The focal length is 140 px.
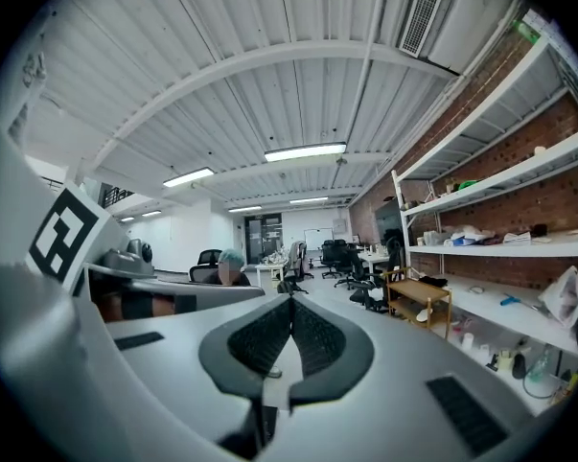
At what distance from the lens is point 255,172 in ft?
9.065

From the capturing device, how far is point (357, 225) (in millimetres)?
4803

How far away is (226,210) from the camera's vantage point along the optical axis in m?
5.131

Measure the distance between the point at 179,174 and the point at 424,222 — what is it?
476.5 cm

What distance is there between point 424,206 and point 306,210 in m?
4.329

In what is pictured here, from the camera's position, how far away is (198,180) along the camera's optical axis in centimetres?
298.9

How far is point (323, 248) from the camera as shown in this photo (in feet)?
15.620

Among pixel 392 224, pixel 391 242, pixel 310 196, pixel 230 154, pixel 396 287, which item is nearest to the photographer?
pixel 396 287

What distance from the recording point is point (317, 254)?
5.031 metres

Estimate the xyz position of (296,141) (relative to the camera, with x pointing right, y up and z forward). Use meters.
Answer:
(0.120, 1.493, 2.165)

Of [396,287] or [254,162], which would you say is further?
[254,162]

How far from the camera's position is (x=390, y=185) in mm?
2525

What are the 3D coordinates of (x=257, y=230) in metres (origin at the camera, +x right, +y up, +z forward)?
(-1.159, 0.014, 5.235)

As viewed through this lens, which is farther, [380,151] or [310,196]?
[310,196]

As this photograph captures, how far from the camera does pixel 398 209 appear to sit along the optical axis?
170.8 cm

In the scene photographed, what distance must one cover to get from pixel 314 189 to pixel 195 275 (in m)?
4.073

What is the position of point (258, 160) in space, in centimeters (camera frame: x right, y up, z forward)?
(-61.6, 139.3, 266.2)

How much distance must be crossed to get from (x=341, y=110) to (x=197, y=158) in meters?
2.560

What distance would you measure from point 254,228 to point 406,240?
4687mm

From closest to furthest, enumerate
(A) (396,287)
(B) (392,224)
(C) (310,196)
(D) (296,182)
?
(A) (396,287)
(B) (392,224)
(D) (296,182)
(C) (310,196)

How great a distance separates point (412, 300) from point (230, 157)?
3.462m

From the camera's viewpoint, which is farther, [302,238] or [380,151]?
[302,238]

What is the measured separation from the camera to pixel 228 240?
5130 mm
